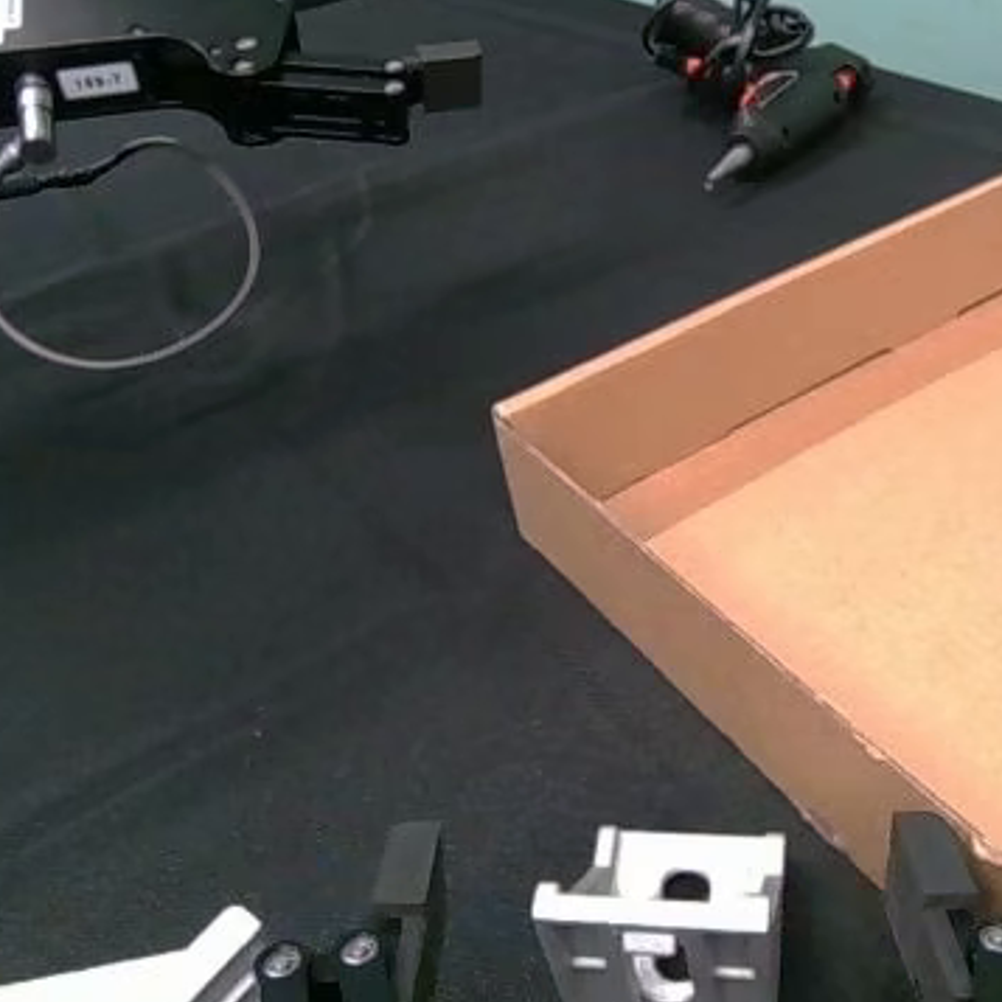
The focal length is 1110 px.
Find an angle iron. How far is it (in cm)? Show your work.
Pixel: (663, 924)
Edges: (539, 941), (777, 948)
Apparent span = √((777 - 539)² + (948 - 941)²) = 238 px
Real span ≈ 3.5 cm
Distance from the camera = focal length × real span / apparent span = 1110 × 3.5 / 238 = 16.3 cm
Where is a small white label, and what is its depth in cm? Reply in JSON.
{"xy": [105, 82], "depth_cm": 32.0}
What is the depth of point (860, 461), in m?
0.303
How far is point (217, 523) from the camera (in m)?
0.316
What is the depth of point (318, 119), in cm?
32.5
